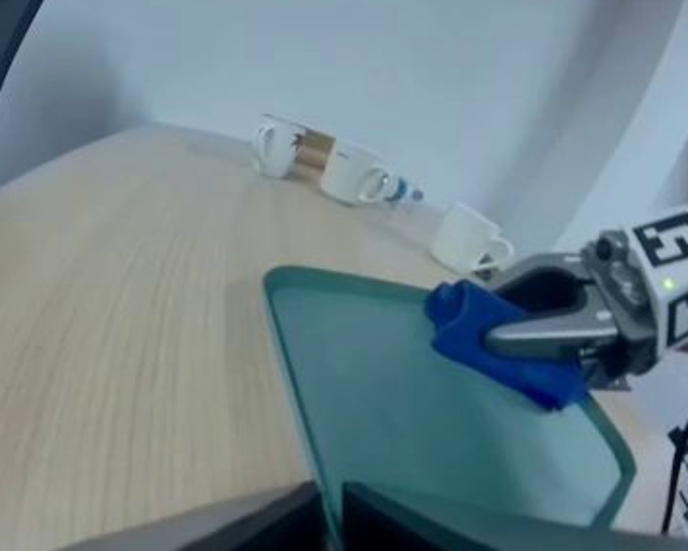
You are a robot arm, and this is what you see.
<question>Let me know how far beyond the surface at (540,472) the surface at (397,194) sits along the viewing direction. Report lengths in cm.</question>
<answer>57.9cm</answer>
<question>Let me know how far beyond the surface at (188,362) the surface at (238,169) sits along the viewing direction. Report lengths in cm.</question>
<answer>34.7cm</answer>
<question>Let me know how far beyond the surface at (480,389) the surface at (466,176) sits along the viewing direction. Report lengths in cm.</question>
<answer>84.1cm</answer>
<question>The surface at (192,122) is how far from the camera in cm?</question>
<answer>69.8cm</answer>
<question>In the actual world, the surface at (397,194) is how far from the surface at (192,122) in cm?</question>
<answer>56.0cm</answer>
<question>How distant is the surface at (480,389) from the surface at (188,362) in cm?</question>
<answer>20.1cm</answer>
